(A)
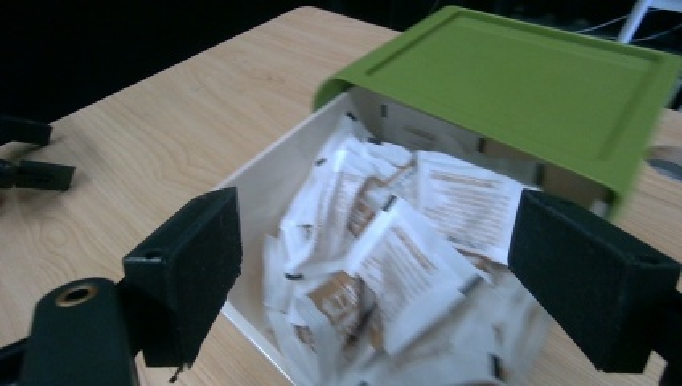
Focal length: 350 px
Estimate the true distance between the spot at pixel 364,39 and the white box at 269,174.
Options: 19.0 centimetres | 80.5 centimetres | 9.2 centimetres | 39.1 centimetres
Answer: 39.1 centimetres
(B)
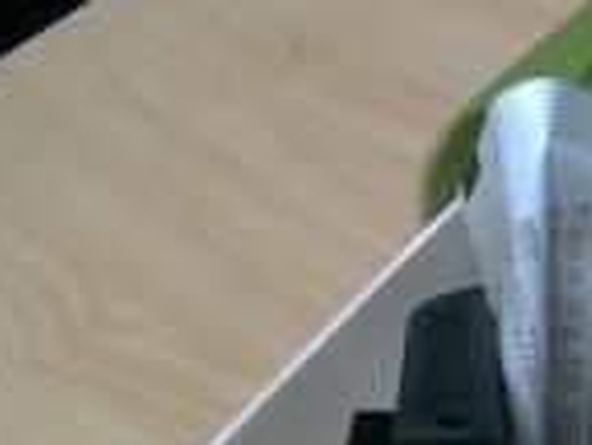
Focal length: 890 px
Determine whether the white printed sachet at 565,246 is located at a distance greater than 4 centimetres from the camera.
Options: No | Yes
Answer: Yes
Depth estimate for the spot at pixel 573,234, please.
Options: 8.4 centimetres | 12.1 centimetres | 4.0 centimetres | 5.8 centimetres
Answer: 8.4 centimetres
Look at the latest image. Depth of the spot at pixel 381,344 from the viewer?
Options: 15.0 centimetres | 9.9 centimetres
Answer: 15.0 centimetres
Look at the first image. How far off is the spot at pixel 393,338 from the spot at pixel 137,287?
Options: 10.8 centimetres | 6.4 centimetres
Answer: 10.8 centimetres
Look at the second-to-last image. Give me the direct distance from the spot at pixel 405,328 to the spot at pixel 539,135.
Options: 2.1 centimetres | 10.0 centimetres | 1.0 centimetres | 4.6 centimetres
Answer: 10.0 centimetres
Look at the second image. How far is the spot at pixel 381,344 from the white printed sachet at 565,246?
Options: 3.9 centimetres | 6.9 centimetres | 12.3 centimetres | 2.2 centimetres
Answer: 6.9 centimetres
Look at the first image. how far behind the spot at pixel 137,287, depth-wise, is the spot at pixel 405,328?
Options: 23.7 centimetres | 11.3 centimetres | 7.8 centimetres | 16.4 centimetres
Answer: 7.8 centimetres
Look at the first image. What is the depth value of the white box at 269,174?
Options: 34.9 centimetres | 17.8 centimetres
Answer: 17.8 centimetres
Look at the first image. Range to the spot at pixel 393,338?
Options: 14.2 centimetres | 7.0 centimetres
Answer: 14.2 centimetres
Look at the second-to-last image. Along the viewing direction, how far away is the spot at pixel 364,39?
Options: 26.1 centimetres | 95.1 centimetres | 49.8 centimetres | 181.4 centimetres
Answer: 49.8 centimetres
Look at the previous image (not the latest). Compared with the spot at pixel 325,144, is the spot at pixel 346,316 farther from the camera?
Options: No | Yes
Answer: No
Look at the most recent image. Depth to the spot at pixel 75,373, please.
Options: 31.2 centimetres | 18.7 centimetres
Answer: 31.2 centimetres
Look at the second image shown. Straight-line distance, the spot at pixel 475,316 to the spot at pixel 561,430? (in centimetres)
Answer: 1.6 centimetres
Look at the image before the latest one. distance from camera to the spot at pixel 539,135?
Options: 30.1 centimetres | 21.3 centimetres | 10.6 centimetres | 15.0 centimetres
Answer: 15.0 centimetres
